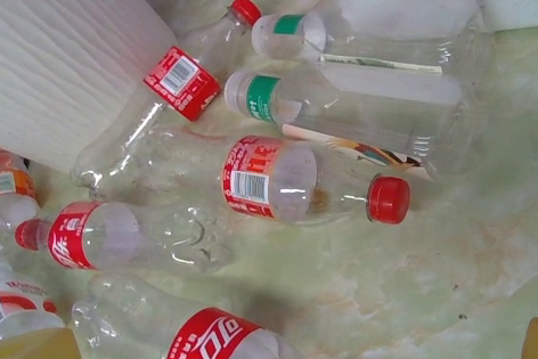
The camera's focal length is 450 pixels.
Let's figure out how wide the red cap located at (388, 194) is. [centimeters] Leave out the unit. 2.6
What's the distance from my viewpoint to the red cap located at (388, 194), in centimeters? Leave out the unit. 27.8
